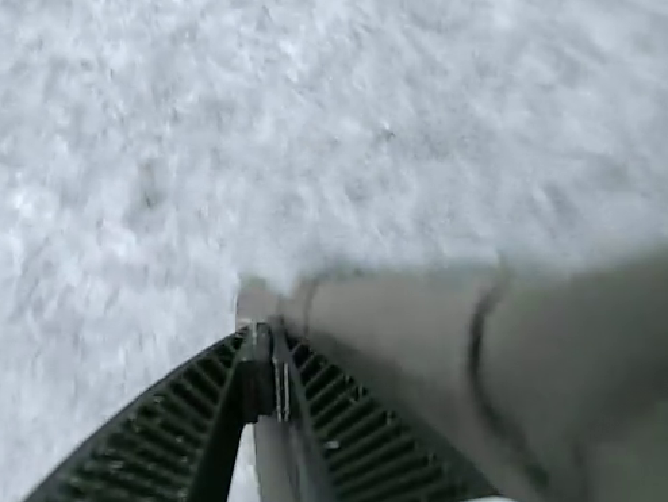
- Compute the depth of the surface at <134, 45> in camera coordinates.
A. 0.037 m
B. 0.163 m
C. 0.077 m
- B. 0.163 m
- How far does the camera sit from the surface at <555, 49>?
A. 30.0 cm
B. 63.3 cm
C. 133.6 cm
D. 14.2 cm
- D. 14.2 cm
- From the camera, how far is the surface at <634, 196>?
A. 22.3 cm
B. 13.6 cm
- B. 13.6 cm
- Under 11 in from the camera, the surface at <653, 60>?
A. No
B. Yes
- B. Yes
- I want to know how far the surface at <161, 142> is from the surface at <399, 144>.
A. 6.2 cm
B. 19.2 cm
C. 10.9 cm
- A. 6.2 cm
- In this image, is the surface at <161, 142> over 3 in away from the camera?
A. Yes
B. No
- A. Yes
